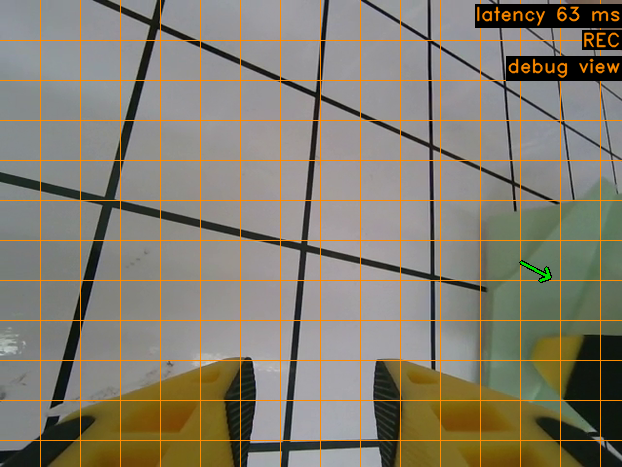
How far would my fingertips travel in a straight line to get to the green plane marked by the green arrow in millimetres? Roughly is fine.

about 257 mm

